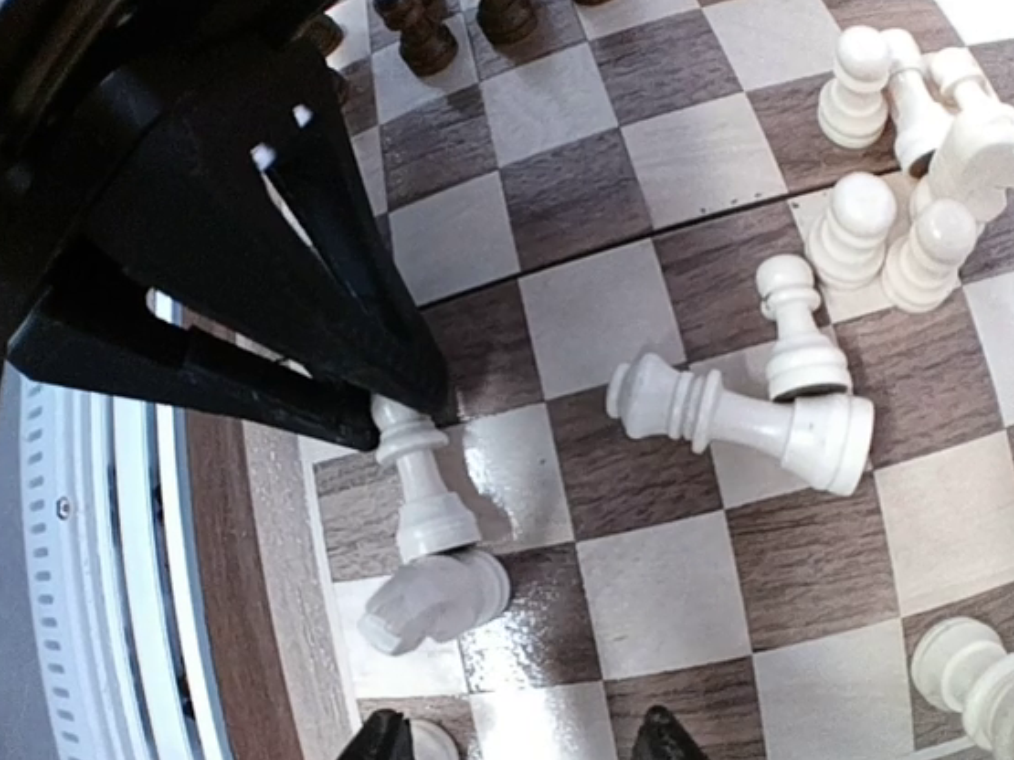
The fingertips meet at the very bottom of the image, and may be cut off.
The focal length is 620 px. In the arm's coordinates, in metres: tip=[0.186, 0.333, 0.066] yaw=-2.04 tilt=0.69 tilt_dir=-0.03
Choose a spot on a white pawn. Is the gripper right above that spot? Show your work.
White pawn: pixel (806, 364)
Spot straight below the gripper: (566, 693)
Offset right in the image: about 0.049 m
Offset up in the image: about 0.060 m
Image right, in the arm's axes = (cos(yaw), sin(yaw)) = (cos(-2.04), sin(-2.04)) = (-0.452, -0.892)
Image up, in the arm's axes = (-sin(yaw), cos(yaw)) = (0.892, -0.452)
Move = offset right * image right + offset up * image up = 0.049 * (-0.452, -0.892) + 0.060 * (0.892, -0.452) = (0.031, -0.071) m
Goal = tip + move = (0.186, 0.333) + (0.031, -0.071) = (0.217, 0.262) m
Length of the move = sqrt(0.031^2 + (-0.071)^2) = 0.077 m
Lined up (within 0.02 m)? 0.077 >= 0.02, so no
